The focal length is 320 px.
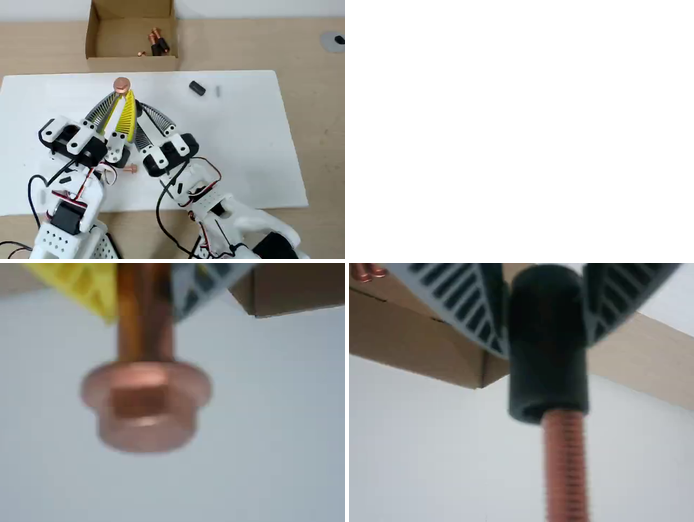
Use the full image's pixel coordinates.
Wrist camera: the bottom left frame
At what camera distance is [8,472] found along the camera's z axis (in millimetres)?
399

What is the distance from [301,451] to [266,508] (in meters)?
0.080

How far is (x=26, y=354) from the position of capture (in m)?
0.390

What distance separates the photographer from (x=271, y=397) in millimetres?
398

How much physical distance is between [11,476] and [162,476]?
0.189 metres

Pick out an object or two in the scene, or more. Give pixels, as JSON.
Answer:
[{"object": "copper bolt", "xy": [146, 392]}]

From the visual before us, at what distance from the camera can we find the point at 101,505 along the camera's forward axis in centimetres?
40.2

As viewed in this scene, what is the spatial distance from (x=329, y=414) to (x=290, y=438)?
0.174 ft

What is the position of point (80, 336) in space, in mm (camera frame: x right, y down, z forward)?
(-113, -69, 390)

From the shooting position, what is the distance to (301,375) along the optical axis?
395mm

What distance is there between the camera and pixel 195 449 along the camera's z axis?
0.401 m

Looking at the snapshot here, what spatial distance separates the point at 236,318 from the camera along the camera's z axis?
1.272 feet

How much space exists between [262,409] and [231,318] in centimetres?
11.5

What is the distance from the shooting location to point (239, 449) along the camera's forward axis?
0.404 m

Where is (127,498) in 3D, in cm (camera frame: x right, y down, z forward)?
(-5.5, 13.1, 40.2)
